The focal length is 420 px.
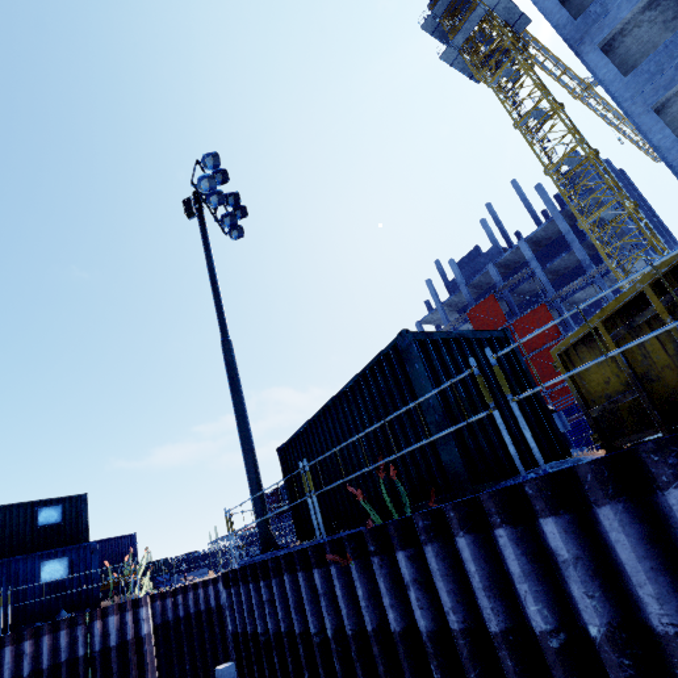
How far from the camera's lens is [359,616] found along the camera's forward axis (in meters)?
5.72

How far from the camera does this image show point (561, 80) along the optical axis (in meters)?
61.1

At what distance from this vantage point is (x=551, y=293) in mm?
44254

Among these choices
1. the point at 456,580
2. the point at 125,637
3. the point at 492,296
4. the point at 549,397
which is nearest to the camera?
the point at 456,580

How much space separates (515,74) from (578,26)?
18686 mm

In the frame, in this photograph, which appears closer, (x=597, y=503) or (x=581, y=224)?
(x=597, y=503)

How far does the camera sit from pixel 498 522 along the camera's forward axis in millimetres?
4127

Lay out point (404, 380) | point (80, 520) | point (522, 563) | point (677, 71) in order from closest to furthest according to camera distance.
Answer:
point (522, 563), point (404, 380), point (677, 71), point (80, 520)

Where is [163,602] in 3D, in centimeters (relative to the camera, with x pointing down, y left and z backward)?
(1220, 810, -1801)

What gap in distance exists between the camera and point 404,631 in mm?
5002

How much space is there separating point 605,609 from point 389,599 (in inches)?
101

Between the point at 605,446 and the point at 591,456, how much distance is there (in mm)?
394

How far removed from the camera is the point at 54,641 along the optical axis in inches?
493

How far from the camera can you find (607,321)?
5556 mm

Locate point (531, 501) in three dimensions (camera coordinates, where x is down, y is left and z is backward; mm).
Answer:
(1515, -1763, -3906)

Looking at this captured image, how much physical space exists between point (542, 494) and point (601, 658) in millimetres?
1306

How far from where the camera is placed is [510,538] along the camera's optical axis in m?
4.04

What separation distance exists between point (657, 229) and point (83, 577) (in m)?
58.8

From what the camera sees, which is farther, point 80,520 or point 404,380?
point 80,520

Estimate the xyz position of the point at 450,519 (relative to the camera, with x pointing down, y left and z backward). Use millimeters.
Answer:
(1995, -1204, -4556)

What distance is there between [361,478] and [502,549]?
380cm

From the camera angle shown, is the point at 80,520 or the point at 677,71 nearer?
the point at 677,71

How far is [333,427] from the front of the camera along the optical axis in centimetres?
853
